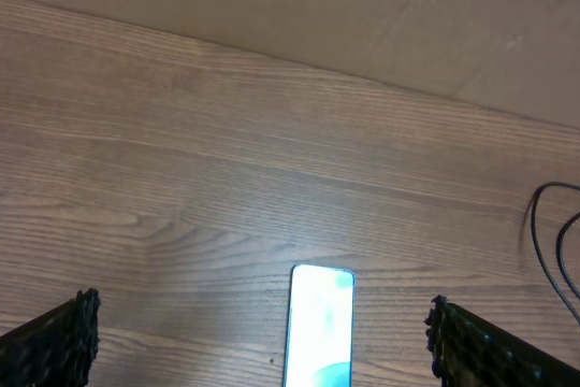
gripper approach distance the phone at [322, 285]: 24.6 centimetres
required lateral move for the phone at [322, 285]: right
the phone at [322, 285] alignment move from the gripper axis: 6.4 centimetres right / 20.1 centimetres down
